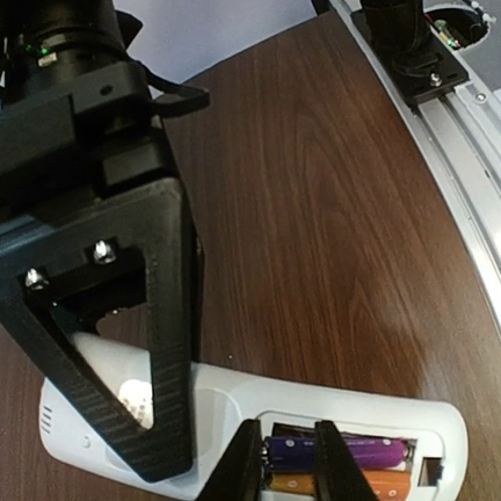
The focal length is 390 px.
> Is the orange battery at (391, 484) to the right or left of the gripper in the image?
right
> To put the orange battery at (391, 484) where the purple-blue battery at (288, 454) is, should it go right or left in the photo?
left
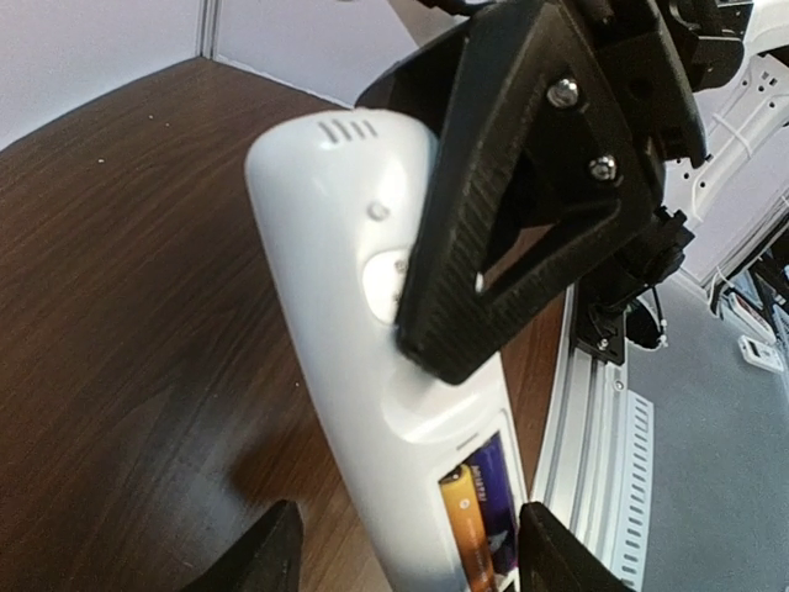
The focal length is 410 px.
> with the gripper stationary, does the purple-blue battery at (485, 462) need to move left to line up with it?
yes
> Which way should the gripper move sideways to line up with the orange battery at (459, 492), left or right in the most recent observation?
right
